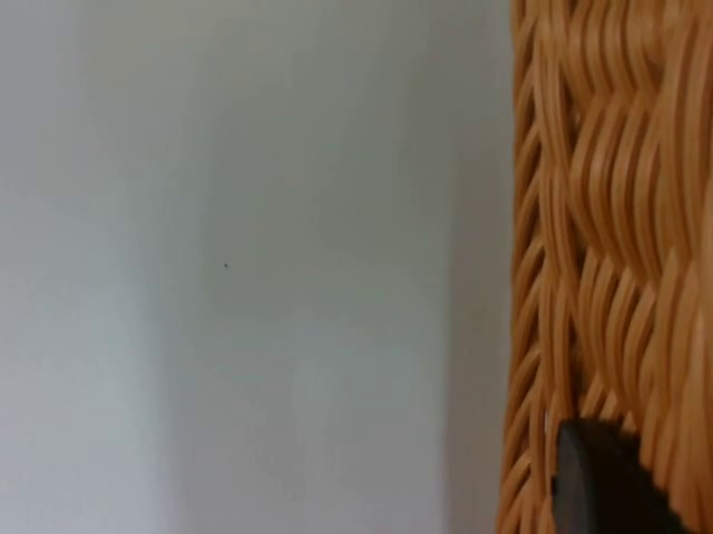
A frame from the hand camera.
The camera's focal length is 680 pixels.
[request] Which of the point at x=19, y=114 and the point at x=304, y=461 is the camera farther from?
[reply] point at x=304, y=461
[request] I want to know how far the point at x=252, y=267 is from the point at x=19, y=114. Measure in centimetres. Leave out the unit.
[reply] 7.4
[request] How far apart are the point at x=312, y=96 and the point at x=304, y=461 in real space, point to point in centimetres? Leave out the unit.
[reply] 11.8
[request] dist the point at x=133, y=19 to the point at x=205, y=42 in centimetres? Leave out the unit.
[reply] 2.0
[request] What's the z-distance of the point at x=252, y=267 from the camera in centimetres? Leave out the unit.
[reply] 20.8
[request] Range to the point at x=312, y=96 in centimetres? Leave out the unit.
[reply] 20.8
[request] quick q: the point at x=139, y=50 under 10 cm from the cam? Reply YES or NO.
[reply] NO
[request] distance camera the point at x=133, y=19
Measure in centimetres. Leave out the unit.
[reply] 18.4
